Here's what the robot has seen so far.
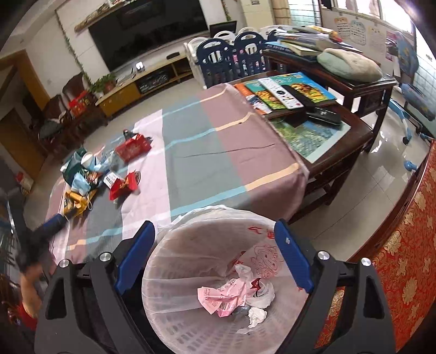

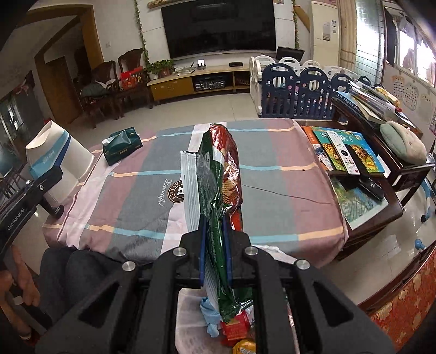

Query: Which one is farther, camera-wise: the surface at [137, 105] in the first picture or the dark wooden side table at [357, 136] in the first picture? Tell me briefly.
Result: The surface at [137, 105] in the first picture.
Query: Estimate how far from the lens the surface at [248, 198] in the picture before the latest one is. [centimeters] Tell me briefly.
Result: Around 29.9 centimeters.
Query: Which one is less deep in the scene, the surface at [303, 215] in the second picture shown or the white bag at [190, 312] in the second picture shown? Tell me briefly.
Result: The closer one is the white bag at [190, 312] in the second picture shown.
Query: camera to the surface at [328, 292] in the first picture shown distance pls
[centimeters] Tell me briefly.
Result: Approximately 4.4 centimeters.
